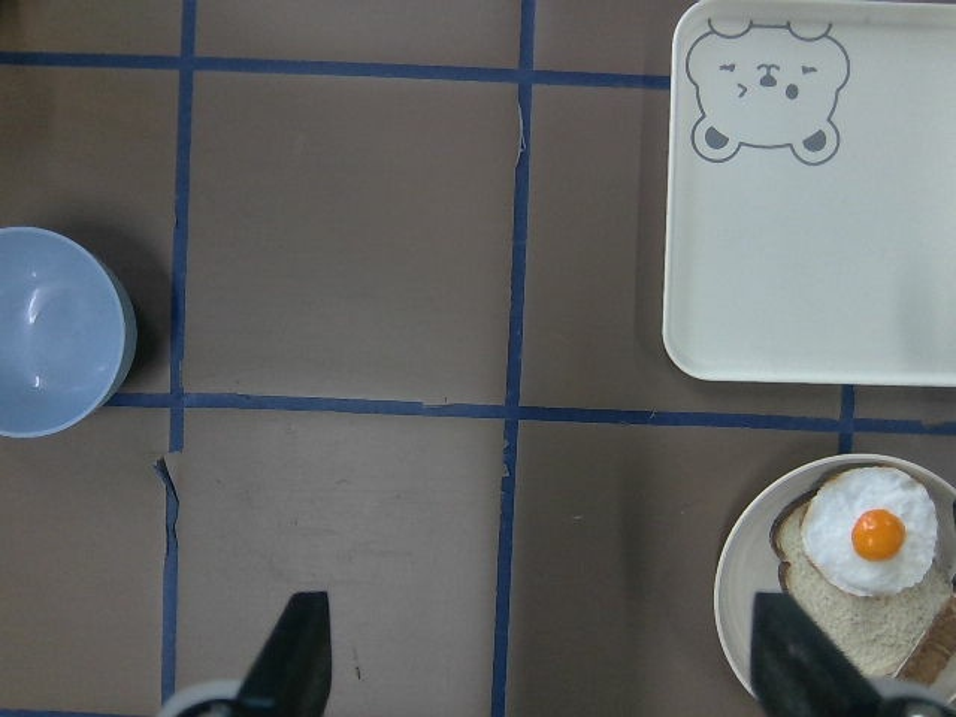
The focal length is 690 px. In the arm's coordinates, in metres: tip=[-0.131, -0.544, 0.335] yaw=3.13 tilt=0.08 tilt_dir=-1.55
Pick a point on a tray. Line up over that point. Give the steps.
Tray: at (811, 262)
Where the gripper would land: (501, 429)
Error right in the picture ≈ 0.223 m
Error up in the picture ≈ 0.119 m
Picture right, in the arm's axes = (cos(yaw), sin(yaw)) = (cos(3.13), sin(3.13)) = (-1.000, 0.012)
Picture up, in the arm's axes = (-sin(yaw), cos(yaw)) = (-0.012, -1.000)
Move = error right · picture right + error up · picture up = 0.223 · (-1.000, 0.012) + 0.119 · (-0.012, -1.000) = (-0.224, -0.116) m
New position = tip + move = (-0.131, -0.544) + (-0.224, -0.116) = (-0.355, -0.660) m
Distance to move = √((-0.224)² + (-0.116)²) = 0.252 m
Lined up already (within 0.02 m)? 0.252 ≥ 0.02, so no
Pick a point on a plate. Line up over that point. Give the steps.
Plate: at (749, 560)
Where the gripper would land: (501, 429)
Error right in the picture ≈ 0.176 m
Error up in the picture ≈ -0.095 m
Picture right, in the arm's axes = (cos(yaw), sin(yaw)) = (cos(3.13), sin(3.13)) = (-1.000, 0.012)
Picture up, in the arm's axes = (-sin(yaw), cos(yaw)) = (-0.012, -1.000)
Move = error right · picture right + error up · picture up = 0.176 · (-1.000, 0.012) + (-0.095) · (-0.012, -1.000) = (-0.175, 0.097) m
New position = tip + move = (-0.131, -0.544) + (-0.175, 0.097) = (-0.306, -0.447) m
Distance to move = √((-0.175)² + 0.097²) = 0.200 m
Lined up already (within 0.02 m)? 0.200 ≥ 0.02, so no
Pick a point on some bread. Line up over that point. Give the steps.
Bread: at (877, 631)
Where the gripper would land: (501, 429)
Error right in the picture ≈ 0.261 m
Error up in the picture ≈ -0.141 m
Picture right, in the arm's axes = (cos(yaw), sin(yaw)) = (cos(3.13), sin(3.13)) = (-1.000, 0.012)
Picture up, in the arm's axes = (-sin(yaw), cos(yaw)) = (-0.012, -1.000)
Move = error right · picture right + error up · picture up = 0.261 · (-1.000, 0.012) + (-0.141) · (-0.012, -1.000) = (-0.259, 0.144) m
New position = tip + move = (-0.131, -0.544) + (-0.259, 0.144) = (-0.390, -0.400) m
Distance to move = √((-0.259)² + 0.144²) = 0.296 m
Lined up already (within 0.02 m)? 0.296 ≥ 0.02, so no
